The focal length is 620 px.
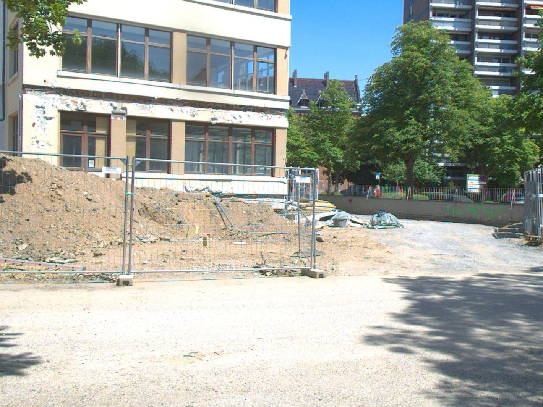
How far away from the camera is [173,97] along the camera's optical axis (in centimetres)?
3049

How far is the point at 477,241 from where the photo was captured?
20.4 m

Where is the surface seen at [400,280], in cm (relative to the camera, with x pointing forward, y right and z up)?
(1138, 240, -137)

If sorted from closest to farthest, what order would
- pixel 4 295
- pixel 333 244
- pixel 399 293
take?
pixel 4 295 → pixel 399 293 → pixel 333 244

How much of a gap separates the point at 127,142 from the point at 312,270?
65.9 ft

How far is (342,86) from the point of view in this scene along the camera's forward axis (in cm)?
5267

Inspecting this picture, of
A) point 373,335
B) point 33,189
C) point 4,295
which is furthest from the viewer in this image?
point 33,189

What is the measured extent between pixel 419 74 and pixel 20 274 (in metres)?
38.7

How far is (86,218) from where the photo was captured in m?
15.8

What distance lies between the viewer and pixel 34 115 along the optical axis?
27.6 m

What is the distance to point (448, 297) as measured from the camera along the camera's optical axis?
9.51 metres

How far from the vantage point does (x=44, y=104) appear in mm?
27740

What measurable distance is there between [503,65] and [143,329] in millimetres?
77758

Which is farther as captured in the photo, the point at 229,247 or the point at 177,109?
the point at 177,109

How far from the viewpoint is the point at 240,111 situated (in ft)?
106

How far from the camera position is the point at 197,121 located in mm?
31356

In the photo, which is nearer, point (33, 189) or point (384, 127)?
point (33, 189)

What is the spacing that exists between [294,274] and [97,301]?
4074 millimetres

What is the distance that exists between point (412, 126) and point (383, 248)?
2471cm

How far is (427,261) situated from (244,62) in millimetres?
25072

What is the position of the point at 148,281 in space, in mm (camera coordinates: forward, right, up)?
(10757, -2098, -1267)

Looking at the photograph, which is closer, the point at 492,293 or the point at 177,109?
the point at 492,293

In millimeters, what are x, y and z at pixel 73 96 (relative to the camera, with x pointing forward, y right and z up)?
(28481, -8910, 4614)
